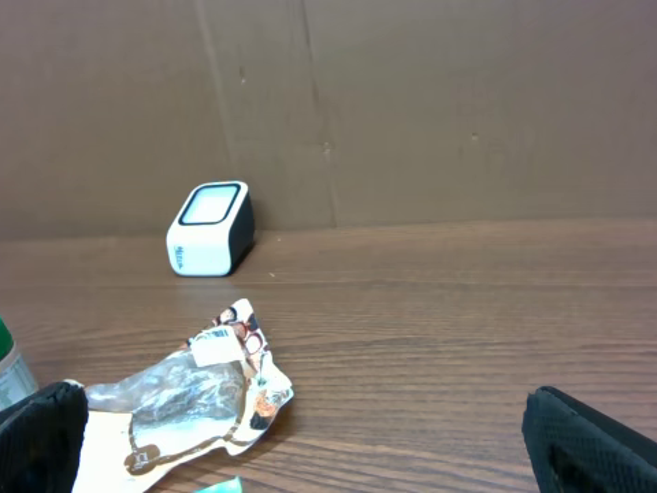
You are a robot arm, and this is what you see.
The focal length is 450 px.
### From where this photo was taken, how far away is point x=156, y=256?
0.653 metres

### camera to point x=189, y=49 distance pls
0.595 metres

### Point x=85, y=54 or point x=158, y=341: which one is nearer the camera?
point x=158, y=341

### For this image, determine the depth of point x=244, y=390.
0.339 metres

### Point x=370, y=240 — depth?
0.599 metres

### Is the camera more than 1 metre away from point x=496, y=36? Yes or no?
no

